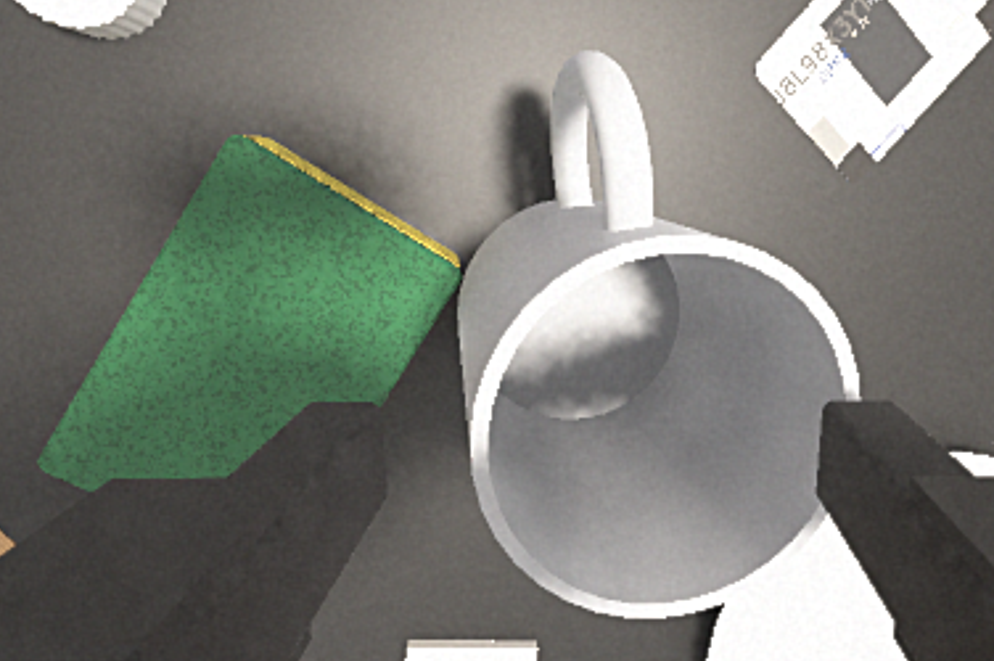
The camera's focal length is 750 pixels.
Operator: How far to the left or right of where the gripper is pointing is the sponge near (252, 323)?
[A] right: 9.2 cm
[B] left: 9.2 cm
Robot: B
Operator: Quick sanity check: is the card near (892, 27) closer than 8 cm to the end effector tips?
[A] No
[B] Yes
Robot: A
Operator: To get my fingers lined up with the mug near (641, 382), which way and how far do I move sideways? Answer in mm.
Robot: right: 13 mm
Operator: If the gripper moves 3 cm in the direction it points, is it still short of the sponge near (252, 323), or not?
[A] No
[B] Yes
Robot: B
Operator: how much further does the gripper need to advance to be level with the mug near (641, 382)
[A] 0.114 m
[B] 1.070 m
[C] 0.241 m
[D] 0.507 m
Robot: A
